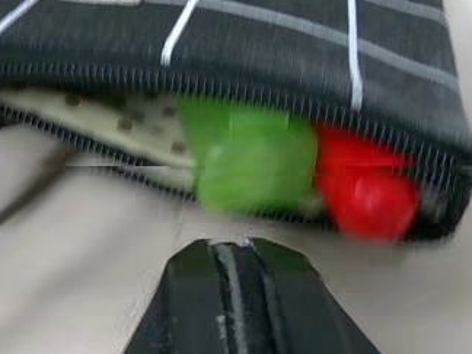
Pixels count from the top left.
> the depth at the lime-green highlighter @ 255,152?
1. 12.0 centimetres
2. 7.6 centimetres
1
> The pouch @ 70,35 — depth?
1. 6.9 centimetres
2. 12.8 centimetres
2
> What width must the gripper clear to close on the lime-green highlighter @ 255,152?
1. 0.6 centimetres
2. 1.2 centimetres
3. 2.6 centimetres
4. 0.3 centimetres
3
